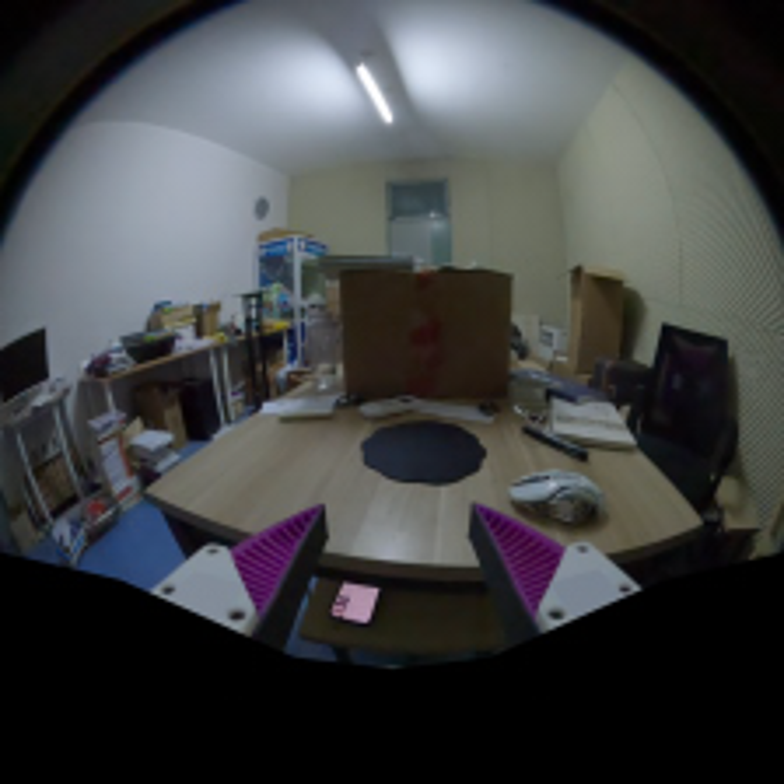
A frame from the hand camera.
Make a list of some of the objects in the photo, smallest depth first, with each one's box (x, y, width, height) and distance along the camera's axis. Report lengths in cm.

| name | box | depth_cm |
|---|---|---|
| white computer mouse | [511, 469, 95, 56] | 29.2 |
| black pen | [522, 424, 66, 38] | 46.2 |
| pink sticky note | [332, 581, 50, 42] | 46.8 |
| black round mat | [364, 420, 122, 66] | 48.0 |
| open notebook | [550, 399, 87, 49] | 50.5 |
| cardboard box | [340, 270, 171, 129] | 70.7 |
| black basket | [122, 332, 53, 32] | 165.8 |
| cardboard box | [133, 382, 53, 66] | 167.0 |
| cardboard box | [567, 266, 56, 108] | 177.3 |
| cardboard box | [147, 304, 49, 28] | 192.1 |
| cardboard box | [196, 301, 24, 35] | 232.3 |

